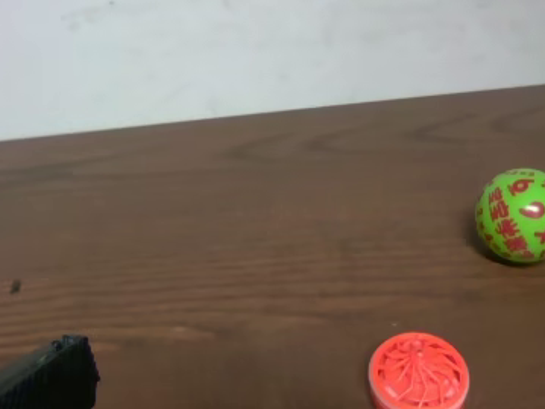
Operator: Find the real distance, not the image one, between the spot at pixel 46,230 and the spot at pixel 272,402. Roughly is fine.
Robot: About 28 cm
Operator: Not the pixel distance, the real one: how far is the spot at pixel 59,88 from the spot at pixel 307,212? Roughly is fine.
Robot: About 34 cm
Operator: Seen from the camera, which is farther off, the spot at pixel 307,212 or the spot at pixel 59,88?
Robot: The spot at pixel 59,88
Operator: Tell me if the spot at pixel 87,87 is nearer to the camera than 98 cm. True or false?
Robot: True
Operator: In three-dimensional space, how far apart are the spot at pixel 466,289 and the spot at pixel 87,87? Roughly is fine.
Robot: About 47 cm
